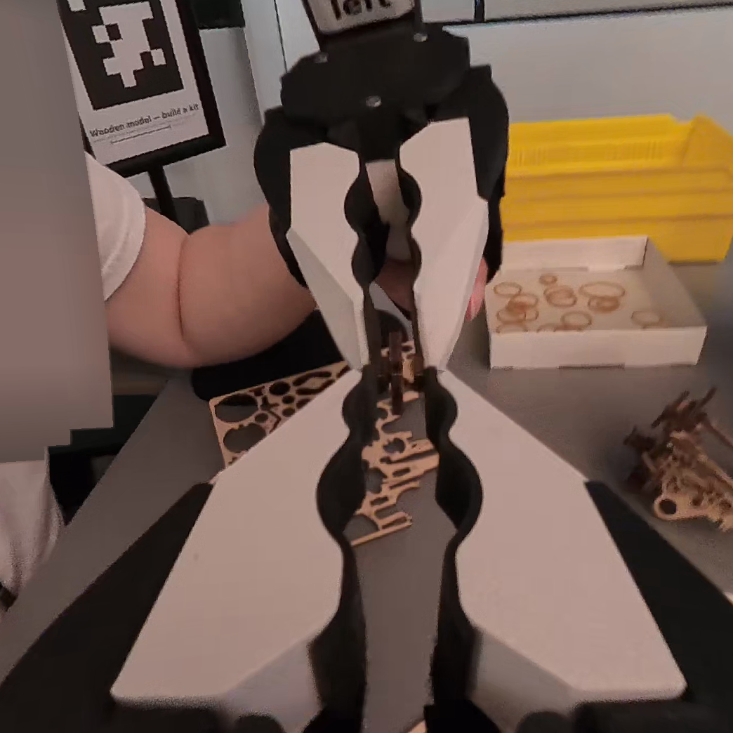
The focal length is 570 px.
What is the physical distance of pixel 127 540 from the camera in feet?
1.190

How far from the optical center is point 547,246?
23.35 inches

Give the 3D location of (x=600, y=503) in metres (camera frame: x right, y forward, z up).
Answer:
(0.037, 0.086, -0.023)

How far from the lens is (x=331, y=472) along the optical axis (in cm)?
9.7

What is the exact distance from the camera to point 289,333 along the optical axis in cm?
48.8

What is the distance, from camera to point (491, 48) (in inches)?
104.75

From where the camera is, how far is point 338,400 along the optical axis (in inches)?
4.63

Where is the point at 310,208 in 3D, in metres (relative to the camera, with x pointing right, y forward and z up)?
(-0.018, 0.195, 0.050)

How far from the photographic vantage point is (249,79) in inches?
106.12

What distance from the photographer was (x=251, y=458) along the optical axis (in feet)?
0.332

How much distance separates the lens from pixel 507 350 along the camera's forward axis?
45.8 cm

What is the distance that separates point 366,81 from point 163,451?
0.310 m

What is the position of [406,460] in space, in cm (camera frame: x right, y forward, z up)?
(2.9, 38.9, -6.9)
